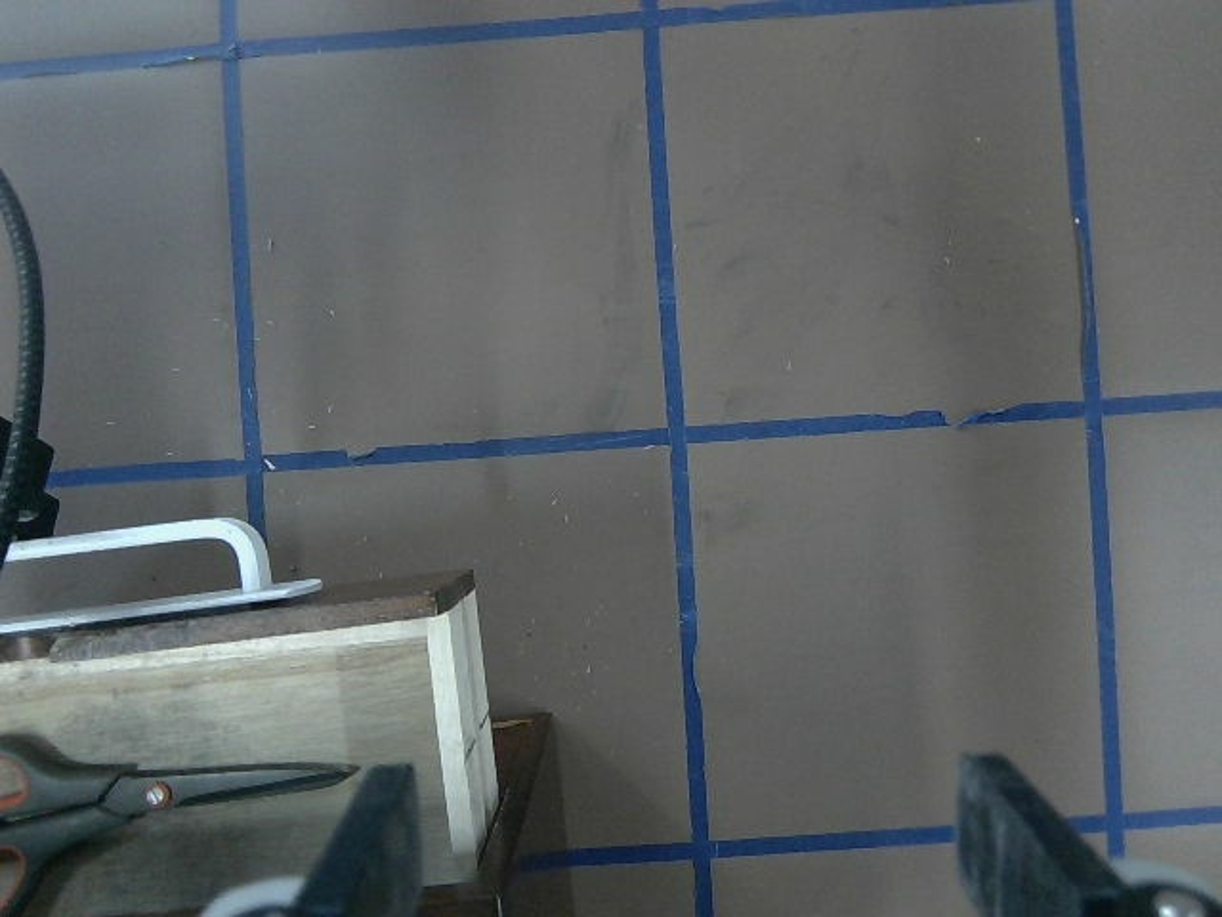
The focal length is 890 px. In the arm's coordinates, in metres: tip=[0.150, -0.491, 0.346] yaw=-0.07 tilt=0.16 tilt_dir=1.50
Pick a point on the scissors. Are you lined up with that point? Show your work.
Scissors: at (58, 801)
Going straight down, the gripper lands at: (643, 597)
Offset right in the image ~ -0.218 m
Offset up in the image ~ -0.050 m
Image right, in the arm's axes = (cos(yaw), sin(yaw)) = (cos(-0.07), sin(-0.07)) = (0.998, -0.070)
Image up, in the arm's axes = (-sin(yaw), cos(yaw)) = (0.070, 0.998)
Move = offset right * image right + offset up * image up = -0.218 * (0.998, -0.070) + (-0.050) * (0.070, 0.998) = (-0.221, -0.035) m
Target = tip + move = (0.150, -0.491) + (-0.221, -0.035) = (-0.071, -0.526) m
Length of the move = sqrt((-0.221)**2 + (-0.035)**2) = 0.224 m
Lined up (within 0.02 m)? 0.224 >= 0.02, so no
